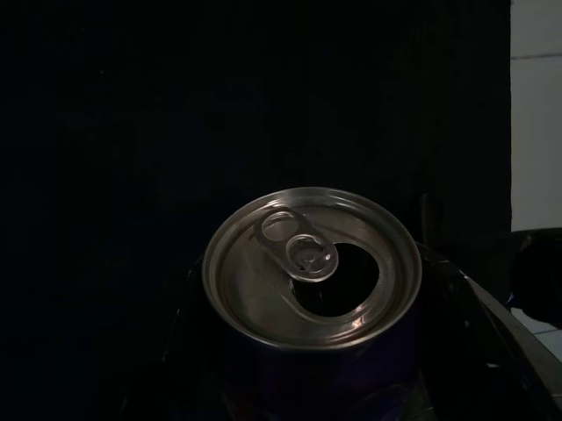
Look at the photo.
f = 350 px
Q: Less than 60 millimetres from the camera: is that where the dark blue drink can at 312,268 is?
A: No.
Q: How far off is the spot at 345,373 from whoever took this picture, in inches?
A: 3 inches.
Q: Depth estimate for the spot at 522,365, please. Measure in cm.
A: Approximately 6 centimetres.
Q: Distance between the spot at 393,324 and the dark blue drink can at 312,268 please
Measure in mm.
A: ~20 millimetres
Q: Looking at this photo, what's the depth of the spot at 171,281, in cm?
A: About 8 centimetres.
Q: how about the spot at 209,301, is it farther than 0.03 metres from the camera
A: Yes.
